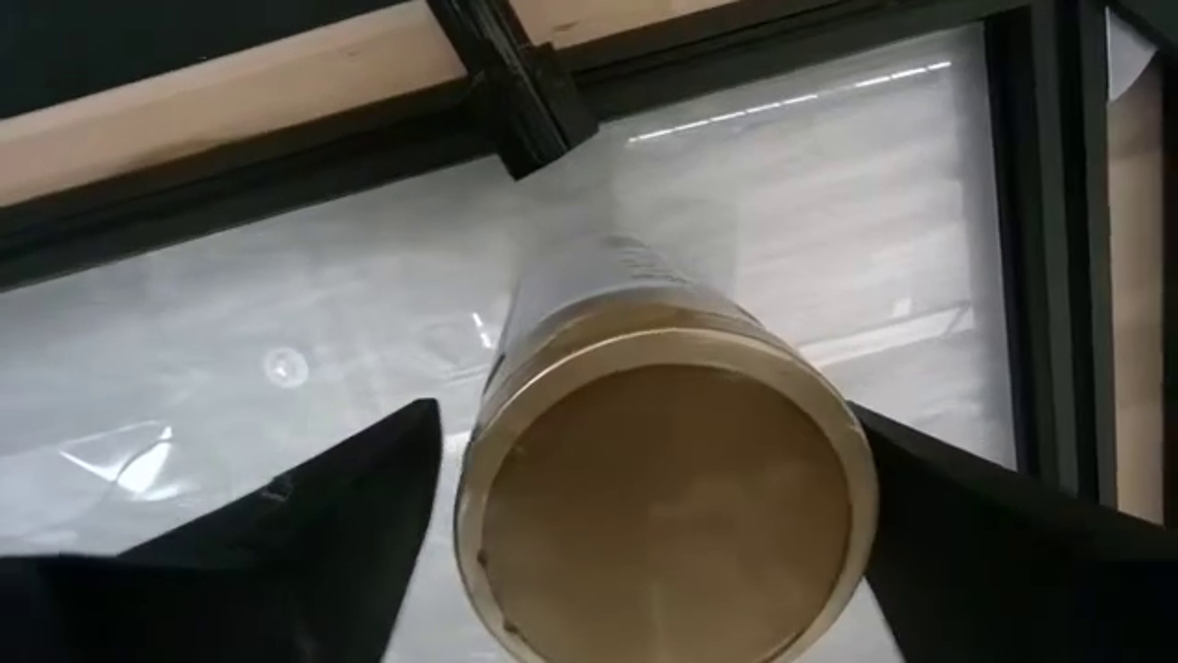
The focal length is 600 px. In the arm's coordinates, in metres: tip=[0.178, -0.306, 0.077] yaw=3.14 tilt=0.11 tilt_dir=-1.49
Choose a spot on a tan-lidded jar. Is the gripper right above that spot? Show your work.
Tan-lidded jar: at (665, 514)
Going straight down, the gripper lands at: (644, 432)
Gap right in the image ≈ 0.001 m
Gap up in the image ≈ 0.001 m
Image right, in the arm's axes = (cos(yaw), sin(yaw)) = (cos(3.14), sin(3.14)) = (-1.000, 0.002)
Image up, in the arm's axes = (-sin(yaw), cos(yaw)) = (-0.002, -1.000)
Move = gap right × image right + gap up × image up = 0.001 × (-1.000, 0.002) + 0.001 × (-0.002, -1.000) = (-0.001, -0.001) m
Target = tip + move = (0.178, -0.306) + (-0.001, -0.001) = (0.177, -0.307) m
Distance to move = √((-0.001)² + (-0.001)²) = 0.001 m
Lined up (within 0.02 m)? 0.001 < 0.02, so yes
